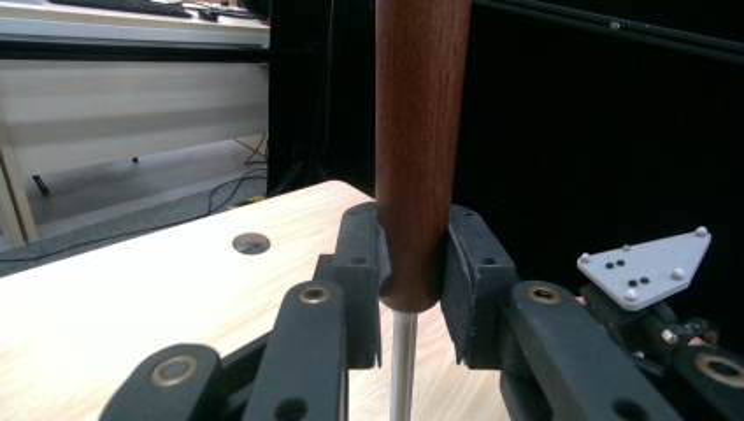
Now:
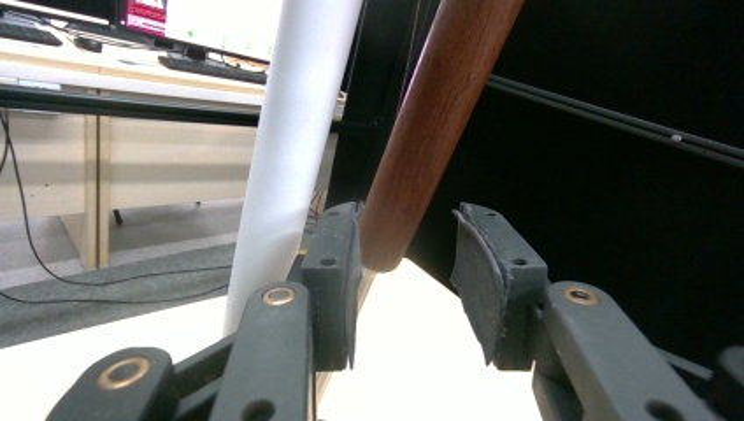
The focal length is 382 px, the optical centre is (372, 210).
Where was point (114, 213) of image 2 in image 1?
[36, 181]
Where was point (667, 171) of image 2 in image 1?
[607, 63]
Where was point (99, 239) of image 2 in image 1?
[19, 211]
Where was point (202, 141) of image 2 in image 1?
[118, 89]
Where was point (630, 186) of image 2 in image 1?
[572, 84]
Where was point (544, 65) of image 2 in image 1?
out of view
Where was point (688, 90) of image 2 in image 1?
out of view
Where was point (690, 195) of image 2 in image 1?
[629, 86]
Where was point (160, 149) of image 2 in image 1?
[68, 103]
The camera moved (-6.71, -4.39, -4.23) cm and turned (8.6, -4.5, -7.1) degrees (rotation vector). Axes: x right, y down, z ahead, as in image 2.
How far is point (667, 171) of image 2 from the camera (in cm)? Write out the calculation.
Same point in image 1: (607, 63)
Lens distortion: small
With the camera's turn undone = (607, 63) rotated by (-8.6, 4.5, 7.1) degrees = (653, 151)
Parallax in y = 151 - 171 = -20 px
Pixels from centre = 151 - 210 = -59 px
Depth = (focal length * move down - pixels from centre * move ahead) / parallax = (382 * (-4.39) - (-59) * (-4.23)) / (-20) = (-1676.98 - 249.57) / (-20) = -1926.55 / (-20) = 96.3 cm
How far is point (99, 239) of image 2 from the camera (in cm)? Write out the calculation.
Same point in image 1: (19, 211)
Lens distortion: small
With the camera's turn undone = (19, 211) rotated by (-8.6, 4.5, 7.1) degrees = (69, 227)
Parallax in x = 69 - 99 = -30 px
Pixels from centre = 69 - 372 = -303 px
Depth = (focal length * move right - pixels from centre * move ahead) / parallax = (382 * (-6.71) - (-303) * (-4.23)) / (-30) = (-2563.22 - 1281.69) / (-30) = -3844.91 / (-30) = 128.2 cm
